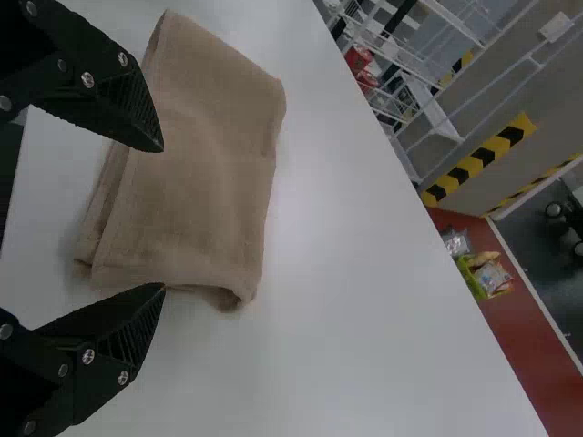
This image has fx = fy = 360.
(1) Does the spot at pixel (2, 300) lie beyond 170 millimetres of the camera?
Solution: Yes
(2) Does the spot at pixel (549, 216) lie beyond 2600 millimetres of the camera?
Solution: Yes
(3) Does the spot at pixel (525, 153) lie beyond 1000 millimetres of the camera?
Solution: Yes
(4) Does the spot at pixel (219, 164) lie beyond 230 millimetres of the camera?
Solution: Yes
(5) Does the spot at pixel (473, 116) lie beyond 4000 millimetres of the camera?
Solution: No
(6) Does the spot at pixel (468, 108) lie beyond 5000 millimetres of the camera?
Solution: No
